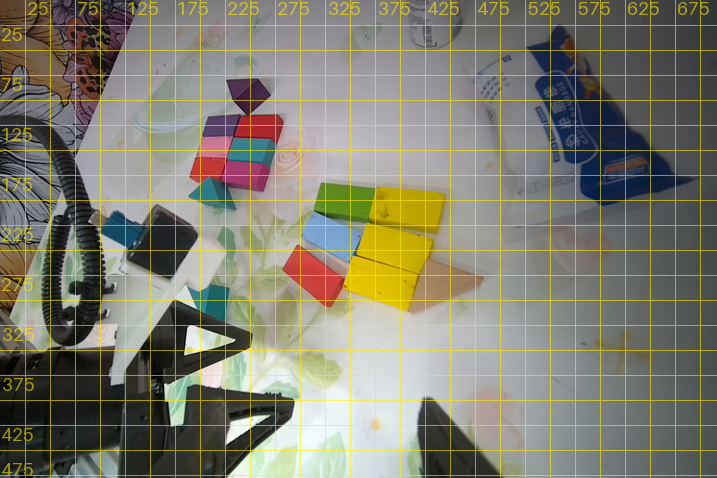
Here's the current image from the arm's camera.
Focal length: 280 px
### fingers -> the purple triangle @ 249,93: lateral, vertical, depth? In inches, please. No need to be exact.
left by 4; up by 4; forward by 14

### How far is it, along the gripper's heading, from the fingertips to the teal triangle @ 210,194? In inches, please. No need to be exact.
11

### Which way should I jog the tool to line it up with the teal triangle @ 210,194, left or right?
left

